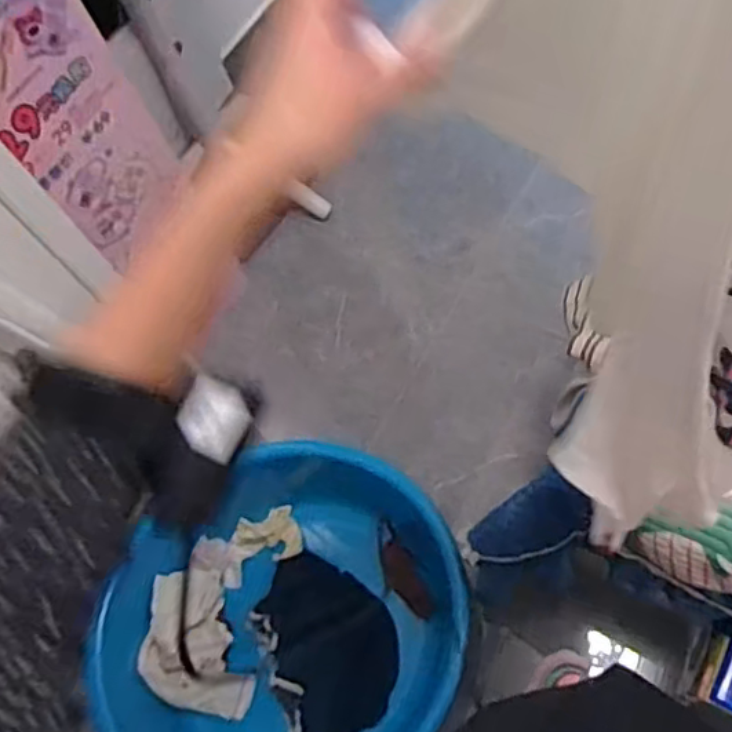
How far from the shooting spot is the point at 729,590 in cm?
90.8

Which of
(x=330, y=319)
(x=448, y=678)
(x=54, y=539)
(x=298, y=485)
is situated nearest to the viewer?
(x=54, y=539)

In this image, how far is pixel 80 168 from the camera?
1.24 meters

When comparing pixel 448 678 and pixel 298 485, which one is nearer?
pixel 448 678

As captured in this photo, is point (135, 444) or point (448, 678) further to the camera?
point (448, 678)

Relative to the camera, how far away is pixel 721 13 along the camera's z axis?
264 millimetres

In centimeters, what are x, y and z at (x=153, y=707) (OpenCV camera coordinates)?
(-32.5, 54.8, 133.0)

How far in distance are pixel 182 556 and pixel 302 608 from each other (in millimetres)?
221

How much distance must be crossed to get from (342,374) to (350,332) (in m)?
0.09

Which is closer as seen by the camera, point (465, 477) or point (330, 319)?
point (465, 477)

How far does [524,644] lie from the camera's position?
1.23 metres

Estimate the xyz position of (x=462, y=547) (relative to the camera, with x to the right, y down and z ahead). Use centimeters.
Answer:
(15.1, 27.6, 117.5)

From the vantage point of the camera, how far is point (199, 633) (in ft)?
4.50

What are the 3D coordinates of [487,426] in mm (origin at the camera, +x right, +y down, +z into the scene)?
(243, 120, 1511)

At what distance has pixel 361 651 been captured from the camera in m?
1.34

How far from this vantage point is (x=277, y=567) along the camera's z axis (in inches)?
56.00

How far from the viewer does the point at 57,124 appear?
1184mm

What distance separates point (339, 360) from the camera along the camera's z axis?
5.302 ft

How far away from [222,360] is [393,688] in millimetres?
684

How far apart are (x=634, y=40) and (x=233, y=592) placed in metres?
1.26

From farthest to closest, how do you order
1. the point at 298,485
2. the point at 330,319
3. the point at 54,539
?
1. the point at 330,319
2. the point at 298,485
3. the point at 54,539

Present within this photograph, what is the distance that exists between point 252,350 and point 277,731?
2.287 ft

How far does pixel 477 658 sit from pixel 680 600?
330 millimetres
